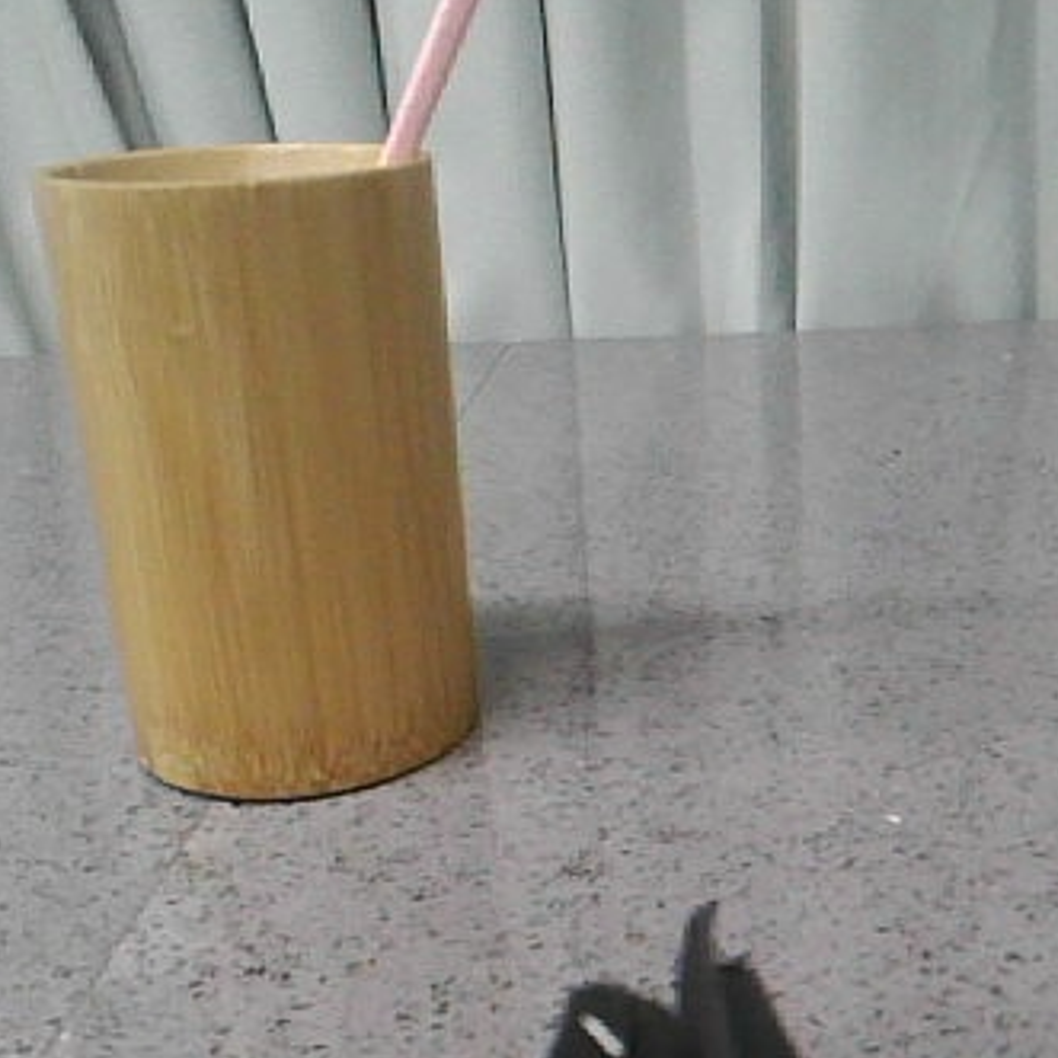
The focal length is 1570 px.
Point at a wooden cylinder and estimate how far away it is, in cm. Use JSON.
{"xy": [247, 286], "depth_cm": 30.1}
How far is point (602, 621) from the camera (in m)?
0.433
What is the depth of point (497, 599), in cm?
45.3
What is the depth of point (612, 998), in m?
0.110
